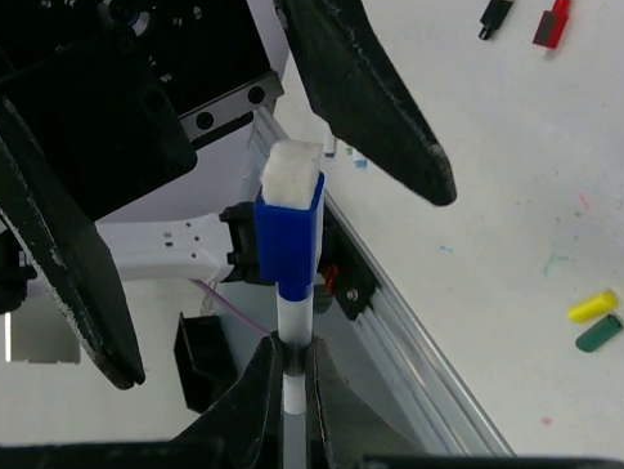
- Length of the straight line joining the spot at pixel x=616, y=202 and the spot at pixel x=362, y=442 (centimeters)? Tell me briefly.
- Just about 32.1 cm.
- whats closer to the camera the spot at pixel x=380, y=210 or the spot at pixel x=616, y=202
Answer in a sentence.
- The spot at pixel x=616, y=202 is closer to the camera.
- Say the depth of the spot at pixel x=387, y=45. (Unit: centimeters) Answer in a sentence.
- The depth is 52.0 cm.
